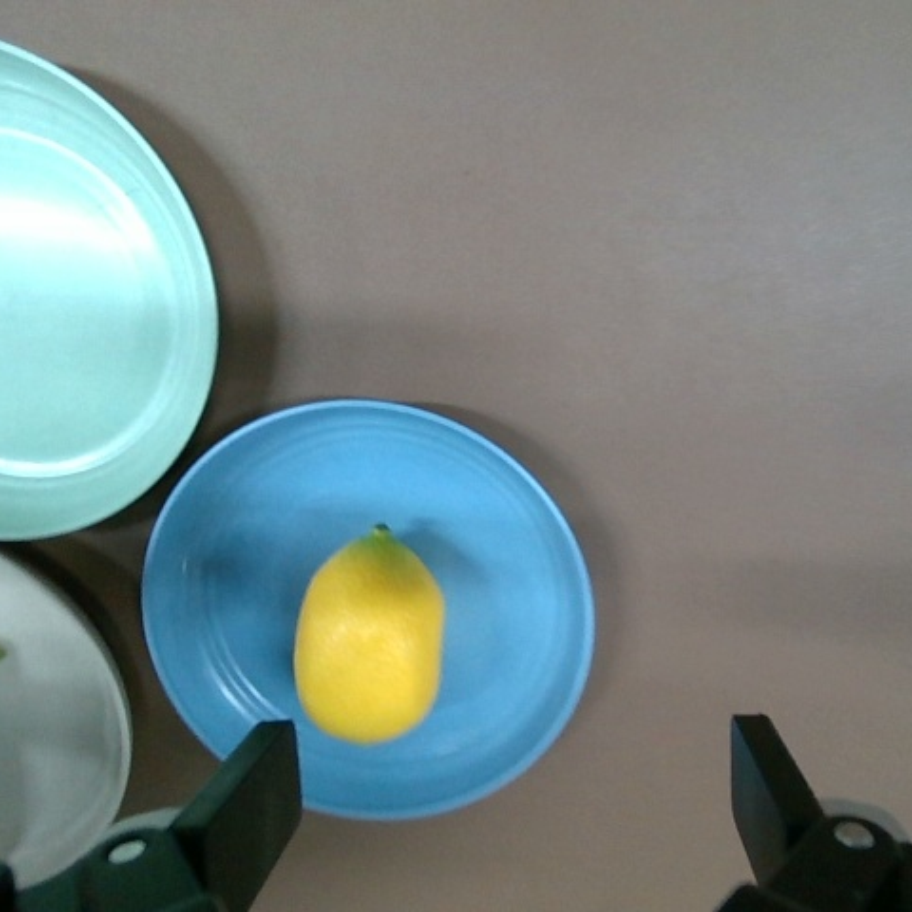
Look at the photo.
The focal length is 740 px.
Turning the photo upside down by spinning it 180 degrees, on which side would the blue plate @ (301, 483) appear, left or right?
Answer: Right
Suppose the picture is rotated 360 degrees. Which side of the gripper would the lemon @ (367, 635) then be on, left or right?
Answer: Left
